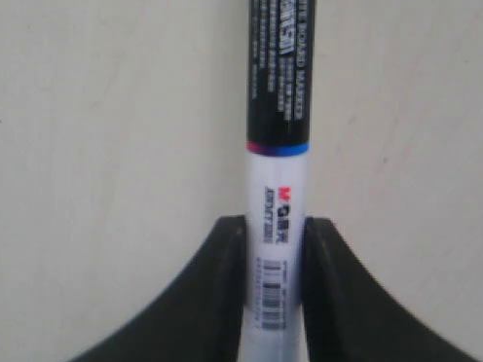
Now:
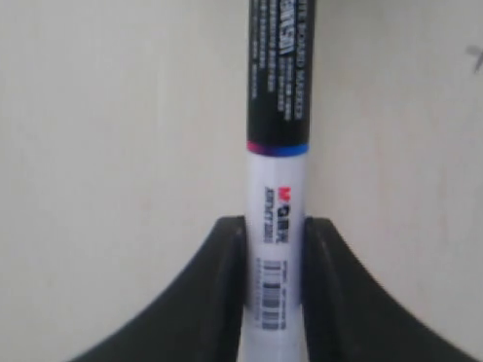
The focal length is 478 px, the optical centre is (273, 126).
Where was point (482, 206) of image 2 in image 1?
out of view
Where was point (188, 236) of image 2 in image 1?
out of view
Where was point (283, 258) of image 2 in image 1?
moved
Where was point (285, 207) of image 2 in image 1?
moved
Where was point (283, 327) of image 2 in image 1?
moved
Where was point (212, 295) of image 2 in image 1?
on the gripper
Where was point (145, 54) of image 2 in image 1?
out of view
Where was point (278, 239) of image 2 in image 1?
moved
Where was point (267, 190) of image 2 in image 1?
moved
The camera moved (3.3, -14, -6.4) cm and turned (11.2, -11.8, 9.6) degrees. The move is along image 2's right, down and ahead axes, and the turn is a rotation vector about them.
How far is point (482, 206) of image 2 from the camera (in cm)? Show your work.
Same point in image 1: out of view, so can't triangulate
Depth: about 13.1 cm
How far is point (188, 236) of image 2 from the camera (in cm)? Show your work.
Same point in image 1: out of view, so can't triangulate
Depth: about 17.9 cm
